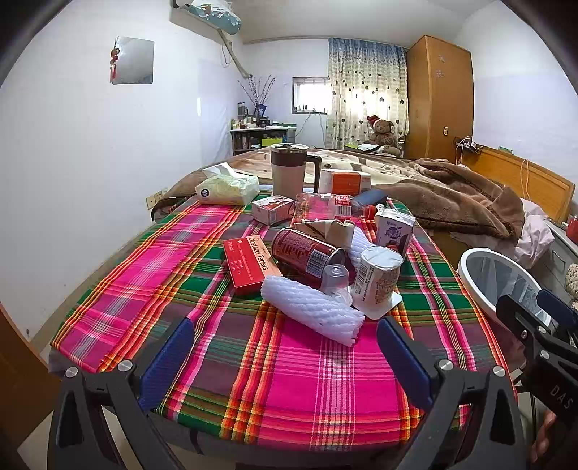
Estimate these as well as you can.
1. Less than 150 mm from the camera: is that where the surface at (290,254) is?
No.
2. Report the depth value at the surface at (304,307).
~207 mm.
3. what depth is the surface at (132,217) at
~1246 mm.
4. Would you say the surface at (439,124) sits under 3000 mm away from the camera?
Yes.
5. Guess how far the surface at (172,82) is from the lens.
~1214 mm.
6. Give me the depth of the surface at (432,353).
~176 mm.
